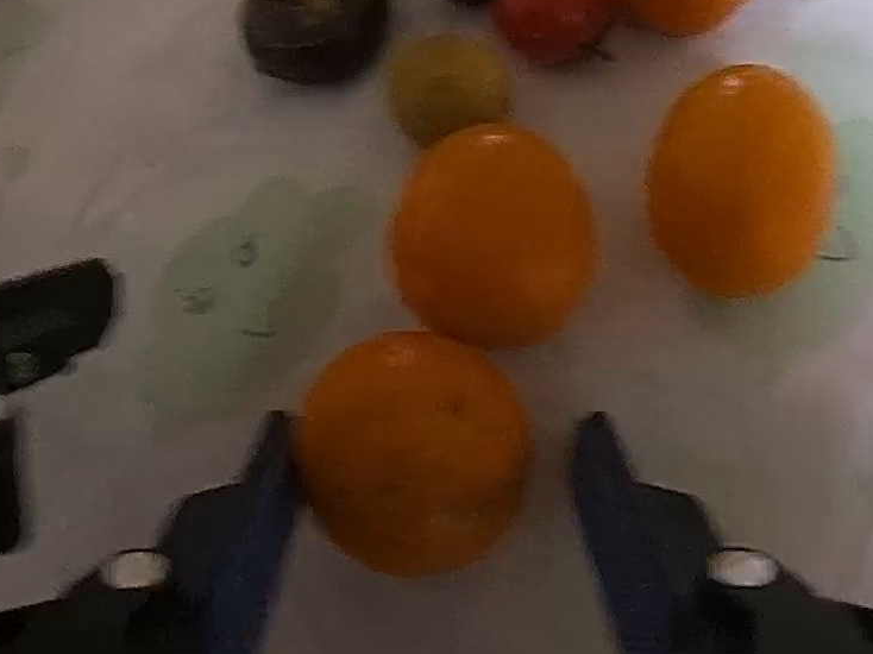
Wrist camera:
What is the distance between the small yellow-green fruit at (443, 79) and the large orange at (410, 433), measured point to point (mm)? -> approx 77 mm
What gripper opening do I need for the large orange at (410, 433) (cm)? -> Roughly 3.6 cm.
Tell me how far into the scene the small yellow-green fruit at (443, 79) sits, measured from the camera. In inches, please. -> The camera is 5.9 in from the small yellow-green fruit at (443, 79).
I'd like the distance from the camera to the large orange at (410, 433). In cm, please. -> That's 10.5 cm.
